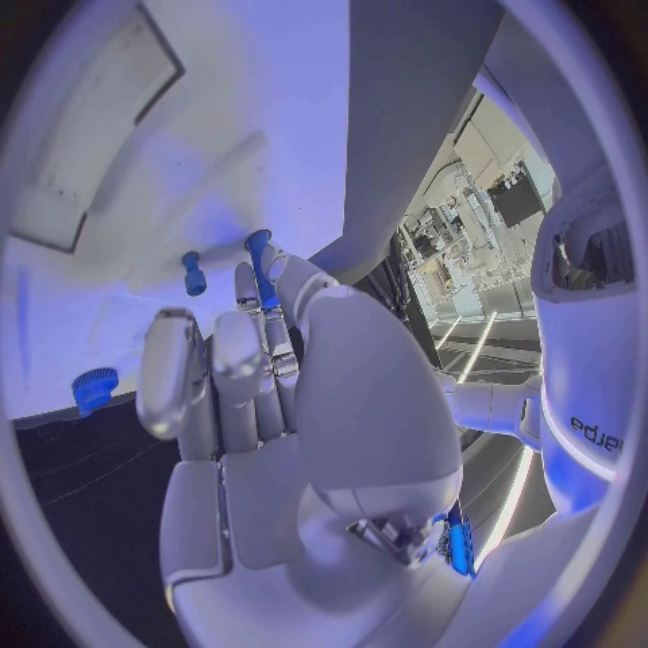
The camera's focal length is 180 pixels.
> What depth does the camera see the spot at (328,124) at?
3.2 inches
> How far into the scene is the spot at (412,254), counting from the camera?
116.8 inches
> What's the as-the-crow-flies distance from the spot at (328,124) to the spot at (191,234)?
3.7 inches
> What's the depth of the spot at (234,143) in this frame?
2.5 inches
